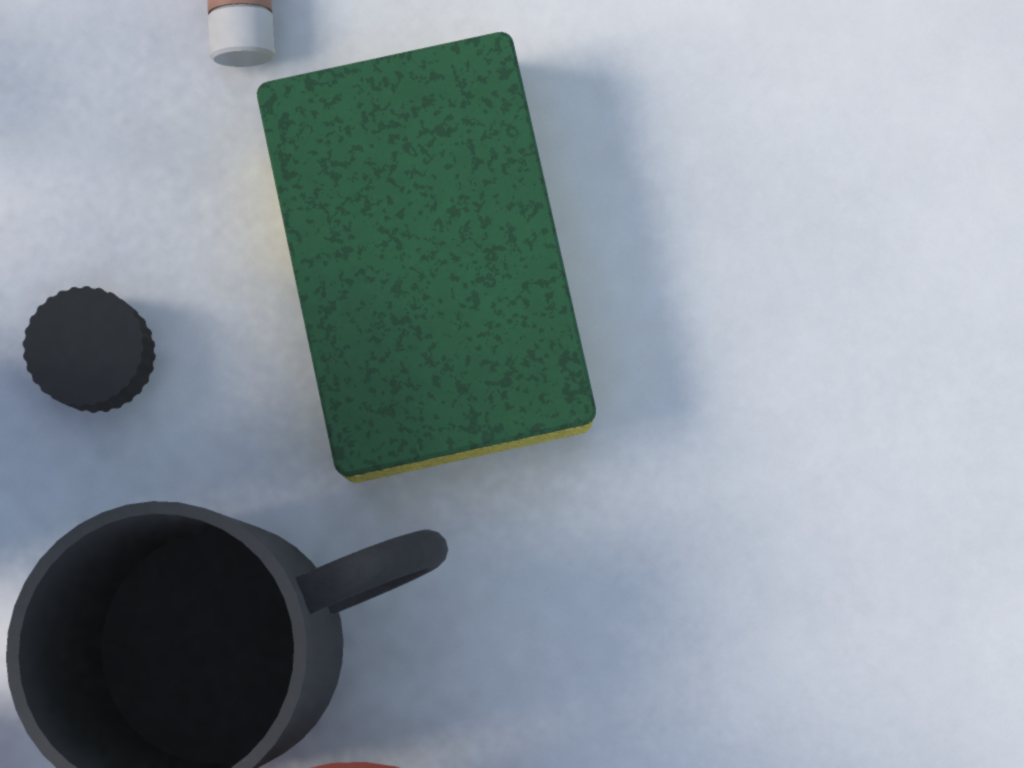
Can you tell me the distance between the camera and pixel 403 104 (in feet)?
1.838

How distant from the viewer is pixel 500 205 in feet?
1.826

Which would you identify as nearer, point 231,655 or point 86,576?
point 86,576

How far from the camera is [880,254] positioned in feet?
1.929

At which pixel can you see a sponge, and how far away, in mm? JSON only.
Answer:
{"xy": [426, 258], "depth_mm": 555}

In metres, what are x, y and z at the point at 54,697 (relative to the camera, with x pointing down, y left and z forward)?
(0.078, 0.114, 0.504)

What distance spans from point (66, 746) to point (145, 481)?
0.368 ft

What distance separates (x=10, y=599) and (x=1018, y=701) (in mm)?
288

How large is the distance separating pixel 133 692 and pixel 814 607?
0.194 m

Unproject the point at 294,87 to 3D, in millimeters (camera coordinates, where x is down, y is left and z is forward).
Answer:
(-82, 60, 561)

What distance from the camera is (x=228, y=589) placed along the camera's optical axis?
0.573 m

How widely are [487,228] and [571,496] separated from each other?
3.24 inches

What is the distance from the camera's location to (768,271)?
58.7 cm

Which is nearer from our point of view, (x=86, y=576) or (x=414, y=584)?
(x=86, y=576)

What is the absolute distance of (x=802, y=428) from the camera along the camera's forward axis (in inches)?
22.92

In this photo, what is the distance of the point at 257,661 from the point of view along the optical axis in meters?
0.571

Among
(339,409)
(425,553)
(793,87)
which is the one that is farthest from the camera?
(793,87)

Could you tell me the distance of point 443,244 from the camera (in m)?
0.555
